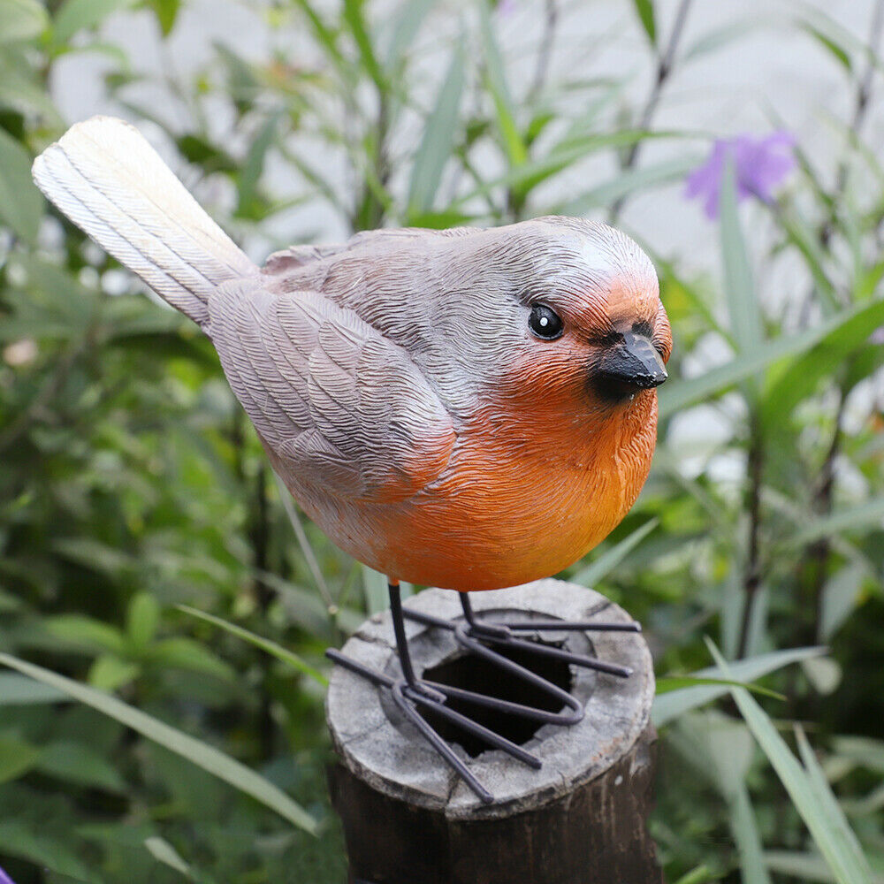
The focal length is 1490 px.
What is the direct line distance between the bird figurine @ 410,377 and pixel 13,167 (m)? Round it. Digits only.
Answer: 0.21
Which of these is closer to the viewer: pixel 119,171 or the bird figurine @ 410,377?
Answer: bird figurine @ 410,377
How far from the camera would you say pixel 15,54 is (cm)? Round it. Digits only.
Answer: 54
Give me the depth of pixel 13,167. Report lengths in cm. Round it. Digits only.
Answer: 50
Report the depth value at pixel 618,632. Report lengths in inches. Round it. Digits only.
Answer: 17
